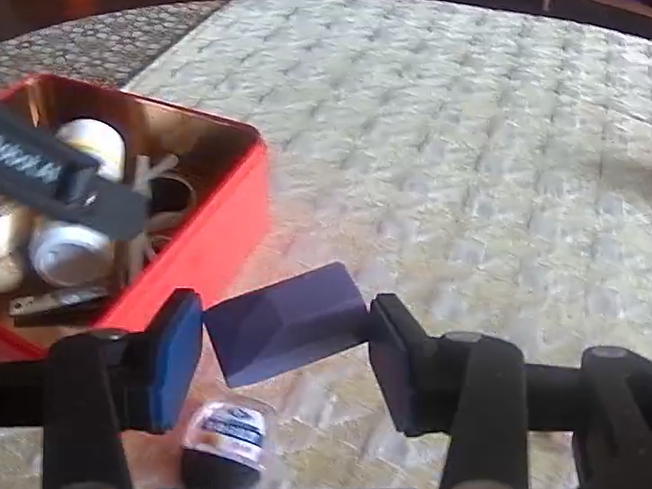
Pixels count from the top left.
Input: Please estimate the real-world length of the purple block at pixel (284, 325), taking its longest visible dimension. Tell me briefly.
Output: Looks like 3.3 centimetres.
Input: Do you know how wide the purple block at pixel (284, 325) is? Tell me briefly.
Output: Best guess: 1.9 centimetres.
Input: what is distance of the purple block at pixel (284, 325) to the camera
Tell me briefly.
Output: I'd estimate 13.3 centimetres.
